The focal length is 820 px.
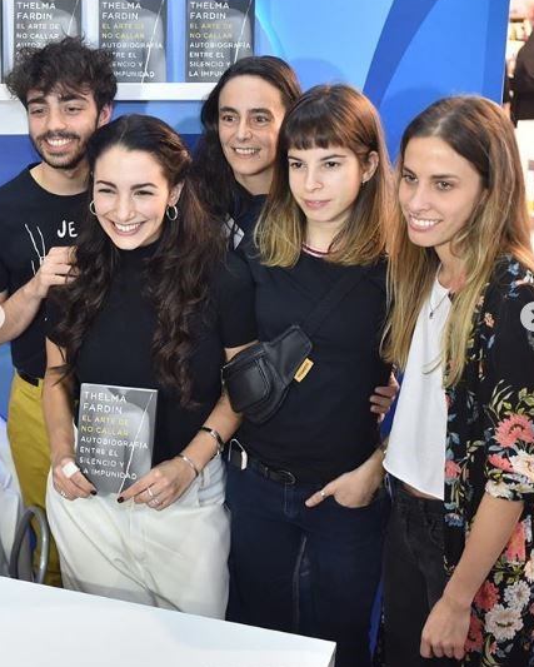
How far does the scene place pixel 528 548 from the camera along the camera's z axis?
1627 millimetres

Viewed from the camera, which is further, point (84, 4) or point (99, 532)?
point (84, 4)

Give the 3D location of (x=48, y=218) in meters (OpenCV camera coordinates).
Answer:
(-0.57, -0.30, 2.13)

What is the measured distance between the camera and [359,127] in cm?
180

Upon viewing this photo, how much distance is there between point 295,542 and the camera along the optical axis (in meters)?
1.94

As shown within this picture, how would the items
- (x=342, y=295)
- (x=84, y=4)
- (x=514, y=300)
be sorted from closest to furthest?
(x=514, y=300)
(x=342, y=295)
(x=84, y=4)

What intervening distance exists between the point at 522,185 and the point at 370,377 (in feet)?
1.78

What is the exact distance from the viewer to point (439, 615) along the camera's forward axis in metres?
1.65

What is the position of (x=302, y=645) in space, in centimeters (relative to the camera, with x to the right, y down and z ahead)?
(6, 51, 135)

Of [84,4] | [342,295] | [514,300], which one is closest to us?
[514,300]

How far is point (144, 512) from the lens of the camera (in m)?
1.87

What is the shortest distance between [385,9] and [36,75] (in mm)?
958

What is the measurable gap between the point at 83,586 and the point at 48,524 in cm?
19

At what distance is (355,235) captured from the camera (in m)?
1.83

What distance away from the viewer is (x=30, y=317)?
2.10m

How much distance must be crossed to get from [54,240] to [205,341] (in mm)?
549

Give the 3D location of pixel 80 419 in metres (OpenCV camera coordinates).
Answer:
(-0.40, 0.19, 1.79)

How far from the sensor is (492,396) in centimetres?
149

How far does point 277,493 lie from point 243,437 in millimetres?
157

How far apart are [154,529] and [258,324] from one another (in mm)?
521

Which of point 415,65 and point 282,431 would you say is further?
point 415,65

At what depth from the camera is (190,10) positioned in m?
2.24

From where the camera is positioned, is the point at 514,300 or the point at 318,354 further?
the point at 318,354
